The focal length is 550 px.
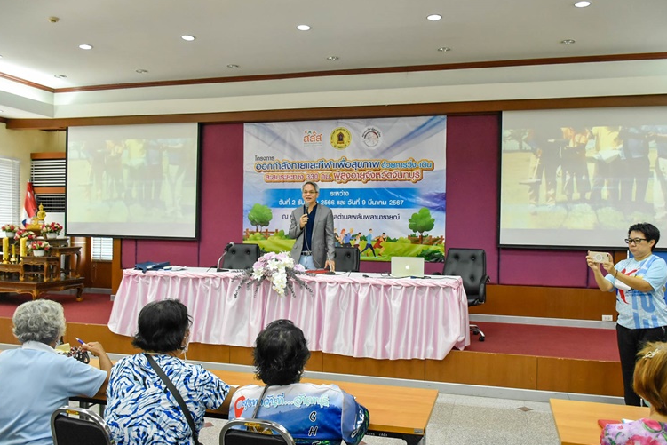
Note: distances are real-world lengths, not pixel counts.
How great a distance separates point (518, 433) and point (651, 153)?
4.03 meters

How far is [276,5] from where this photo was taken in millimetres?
5059

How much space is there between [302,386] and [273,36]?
4.86m

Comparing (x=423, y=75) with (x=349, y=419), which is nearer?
(x=349, y=419)

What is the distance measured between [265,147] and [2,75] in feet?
11.9

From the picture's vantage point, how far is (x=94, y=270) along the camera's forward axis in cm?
869

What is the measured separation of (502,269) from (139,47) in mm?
4927

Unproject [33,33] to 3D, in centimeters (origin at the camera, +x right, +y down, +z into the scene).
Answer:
(-318, -201, 593)

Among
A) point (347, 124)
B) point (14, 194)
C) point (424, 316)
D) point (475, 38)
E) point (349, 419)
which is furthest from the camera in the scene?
point (14, 194)

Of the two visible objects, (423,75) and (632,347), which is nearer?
(632,347)

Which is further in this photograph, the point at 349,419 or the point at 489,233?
the point at 489,233

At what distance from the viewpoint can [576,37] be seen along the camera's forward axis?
18.7 feet

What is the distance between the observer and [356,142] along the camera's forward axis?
706 cm

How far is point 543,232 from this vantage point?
21.0ft

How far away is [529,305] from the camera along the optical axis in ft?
21.3

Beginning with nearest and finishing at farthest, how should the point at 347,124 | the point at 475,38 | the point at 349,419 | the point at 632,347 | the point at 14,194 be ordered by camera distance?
1. the point at 349,419
2. the point at 632,347
3. the point at 475,38
4. the point at 347,124
5. the point at 14,194

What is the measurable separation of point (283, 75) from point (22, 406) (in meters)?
5.95

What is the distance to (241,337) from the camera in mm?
4852

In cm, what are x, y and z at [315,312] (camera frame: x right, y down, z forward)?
(-15, 75, 464)

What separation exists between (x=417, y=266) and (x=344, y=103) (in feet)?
9.93

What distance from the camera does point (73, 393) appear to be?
203 cm

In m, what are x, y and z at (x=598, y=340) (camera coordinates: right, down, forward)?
(2.60, 1.16, 5.41)

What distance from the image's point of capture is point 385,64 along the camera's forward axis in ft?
22.4
